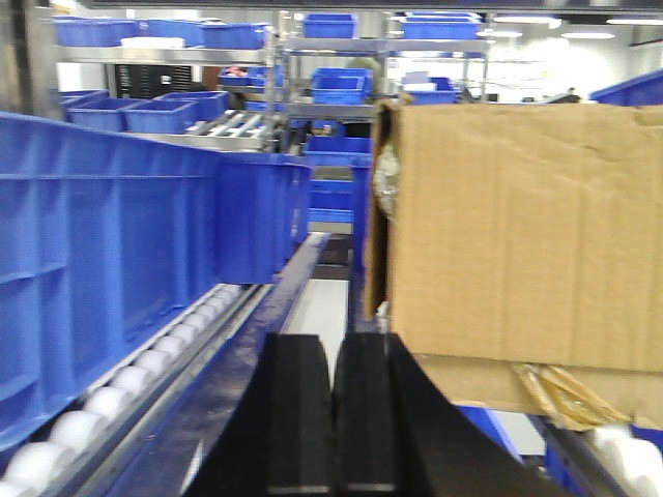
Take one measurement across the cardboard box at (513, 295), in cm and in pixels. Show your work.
Actual span ~ 18.3 cm
Edges: (513, 106), (513, 409)
Span in the image = 409 - 106 = 303 px
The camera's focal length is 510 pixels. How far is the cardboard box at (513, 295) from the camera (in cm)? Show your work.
Distance = focal length * actual span / span in the image = 510 * 18.3 / 303 = 30.8 cm
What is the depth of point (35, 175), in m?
0.255
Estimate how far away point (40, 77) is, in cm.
83.8
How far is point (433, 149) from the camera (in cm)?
30.8
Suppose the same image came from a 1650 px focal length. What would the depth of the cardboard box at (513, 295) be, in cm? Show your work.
Distance = focal length * actual span / span in the image = 1650 * 18.3 / 303 = 99.7 cm
